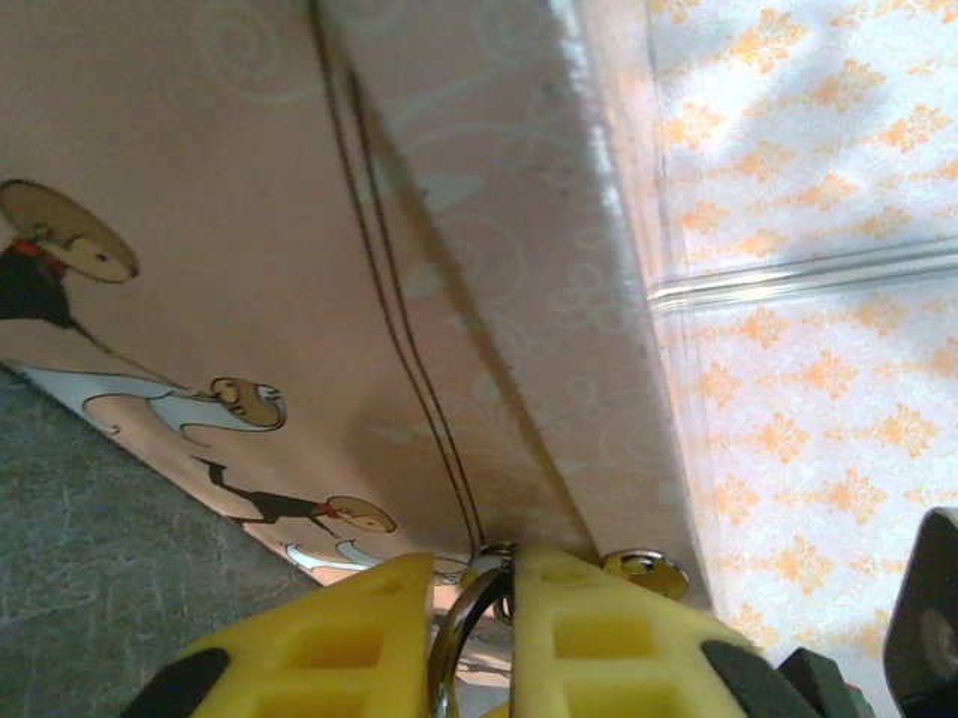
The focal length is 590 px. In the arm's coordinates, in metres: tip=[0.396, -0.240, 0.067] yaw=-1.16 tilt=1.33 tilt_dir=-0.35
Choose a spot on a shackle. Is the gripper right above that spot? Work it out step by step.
Shackle: at (449, 643)
Where the gripper would land: (479, 578)
Offset right in the image ≈ -0.013 m
Offset up in the image ≈ -0.008 m
Image right, in the arm's axes = (cos(yaw), sin(yaw)) = (cos(-1.16), sin(-1.16)) = (0.399, -0.917)
Image up, in the arm's axes = (-sin(yaw), cos(yaw)) = (0.917, 0.399)
Move = offset right × image right + offset up × image up = -0.013 × (0.399, -0.917) + (-0.008) × (0.917, 0.399) = (-0.013, 0.009) m
New position = tip + move = (0.396, -0.240) + (-0.013, 0.009) = (0.383, -0.231) m
Distance to move = √((-0.013)² + 0.009²) = 0.016 m
Lined up (within 0.02 m)? 0.016 < 0.02, so yes
